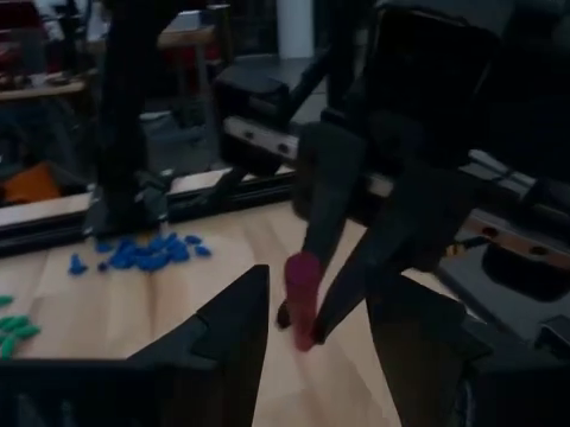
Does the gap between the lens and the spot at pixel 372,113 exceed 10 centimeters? yes
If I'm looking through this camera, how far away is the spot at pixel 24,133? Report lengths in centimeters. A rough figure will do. approximately 244 centimeters
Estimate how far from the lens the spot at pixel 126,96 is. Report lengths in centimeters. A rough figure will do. approximately 46 centimeters
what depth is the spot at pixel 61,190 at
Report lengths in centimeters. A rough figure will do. approximately 251 centimeters
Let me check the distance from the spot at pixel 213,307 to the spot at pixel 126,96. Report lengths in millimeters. approximately 453 millimeters
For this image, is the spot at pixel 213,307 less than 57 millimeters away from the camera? no
